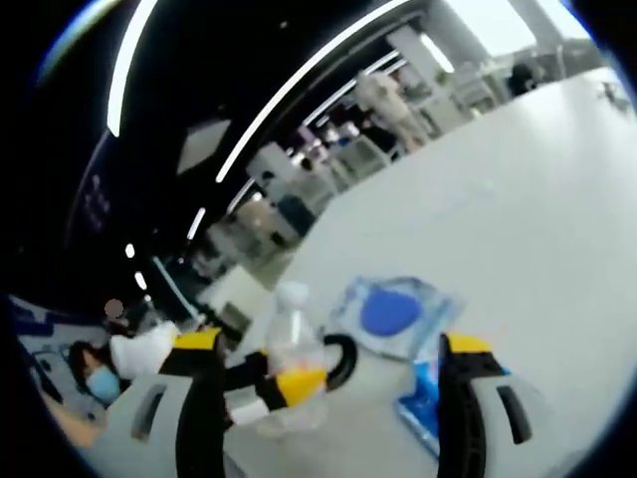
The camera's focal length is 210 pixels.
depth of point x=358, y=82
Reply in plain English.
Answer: The camera is separated from point x=358, y=82 by 6.6 feet.
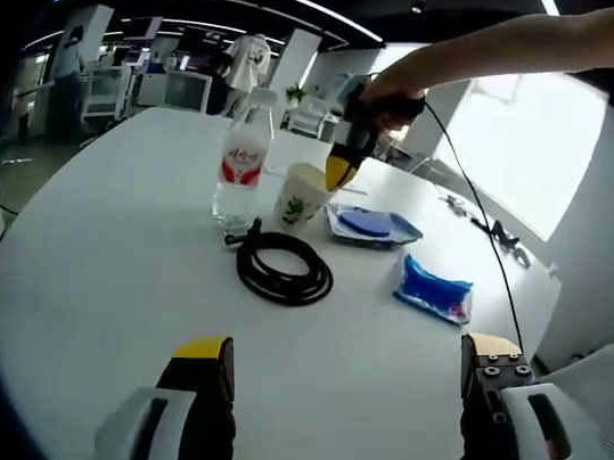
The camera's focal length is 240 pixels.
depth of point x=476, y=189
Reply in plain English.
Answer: The camera is separated from point x=476, y=189 by 6.8 feet.
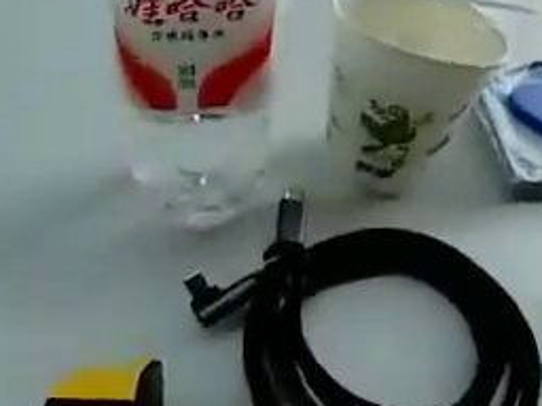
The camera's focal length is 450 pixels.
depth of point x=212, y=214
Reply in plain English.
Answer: The camera is separated from point x=212, y=214 by 0.6 feet.
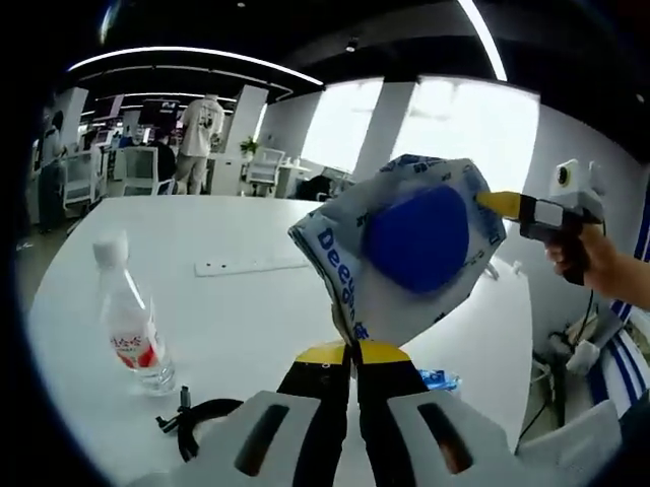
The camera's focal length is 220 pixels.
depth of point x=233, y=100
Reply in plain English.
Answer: The camera is separated from point x=233, y=100 by 13.2 feet.
